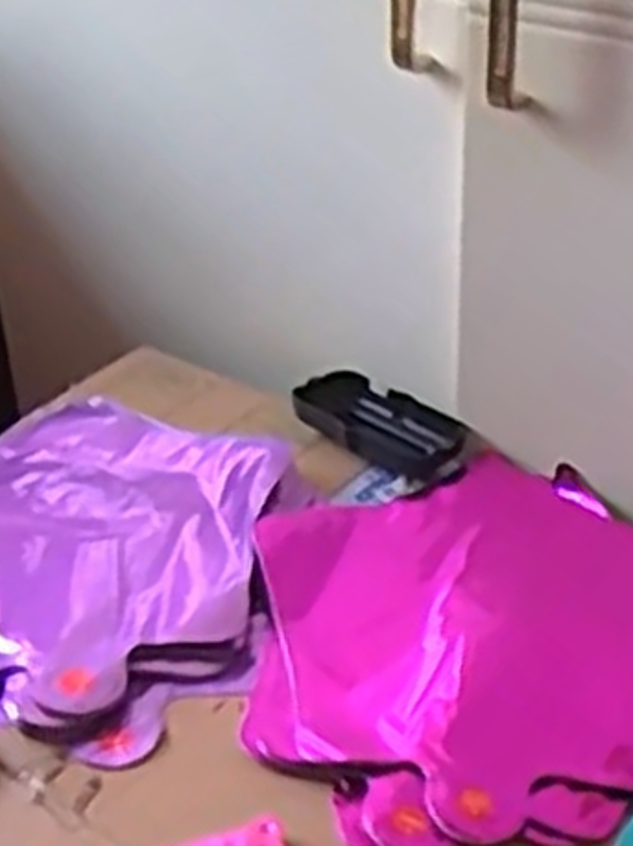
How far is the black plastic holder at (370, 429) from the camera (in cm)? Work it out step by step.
Endpoints: (300, 385), (451, 462)
True size: about 10.3 cm
Size in the image = sqrt((451 - 300)^2 + (462 - 385)^2) = 169 px
Focal length: about 1330 px
Distance = focal length * true size / size in the image = 1330 * 10.3 / 169 = 81.1 cm
